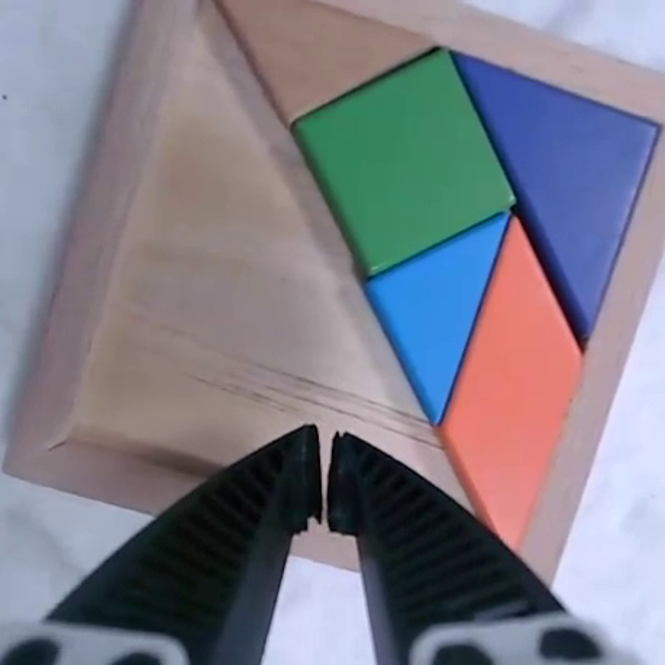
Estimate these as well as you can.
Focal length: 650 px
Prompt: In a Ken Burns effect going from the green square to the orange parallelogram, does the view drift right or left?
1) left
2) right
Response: 2

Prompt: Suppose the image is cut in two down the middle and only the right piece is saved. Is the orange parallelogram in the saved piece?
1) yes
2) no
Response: 1

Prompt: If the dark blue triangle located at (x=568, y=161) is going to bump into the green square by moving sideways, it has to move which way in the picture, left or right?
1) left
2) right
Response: 1

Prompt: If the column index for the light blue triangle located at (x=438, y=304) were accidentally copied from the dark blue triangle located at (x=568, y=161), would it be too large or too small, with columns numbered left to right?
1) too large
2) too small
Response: 1

